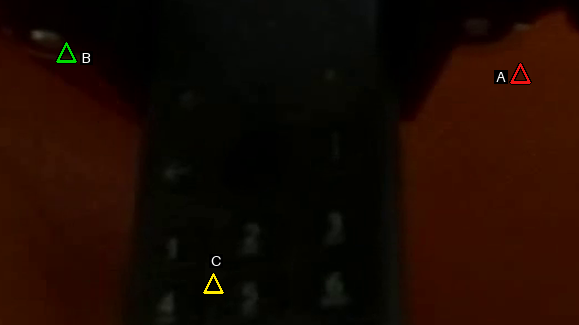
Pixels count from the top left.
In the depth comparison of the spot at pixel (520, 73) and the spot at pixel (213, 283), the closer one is the spot at pixel (213, 283).
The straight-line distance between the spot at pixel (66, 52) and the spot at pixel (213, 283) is 4.5 centimeters.
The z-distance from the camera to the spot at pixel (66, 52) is 14.0 centimeters.
